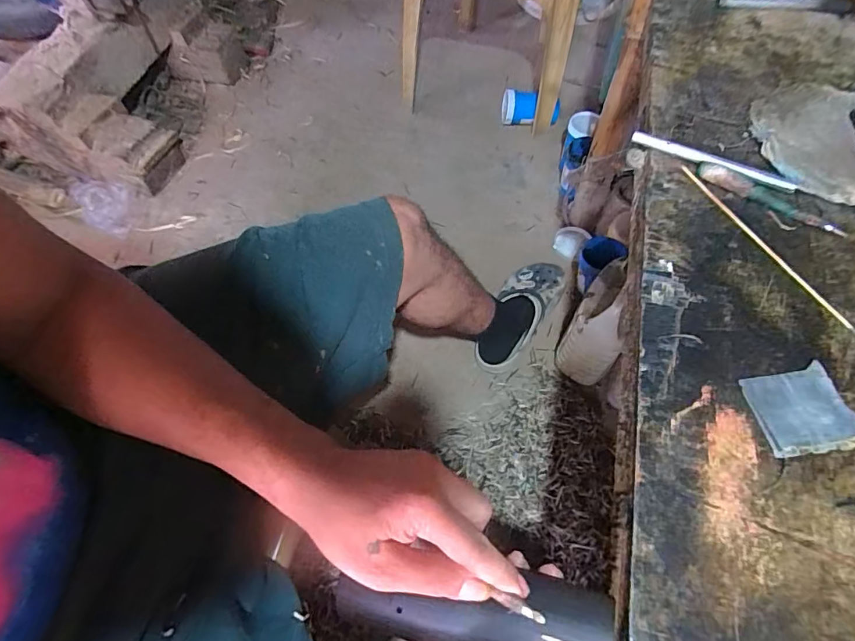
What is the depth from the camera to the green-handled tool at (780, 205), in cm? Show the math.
Edge pixels: (698, 166), (844, 237)
Physical span across the line of sight ≈ 16.0 cm
Span in the image = √((844 - 698)² + (237 - 166)²) = 162 px
Focal length ≈ 460 px
Distance from the camera = focal length × physical span / span in the image = 460 × 16.0 / 162 = 45.4 cm
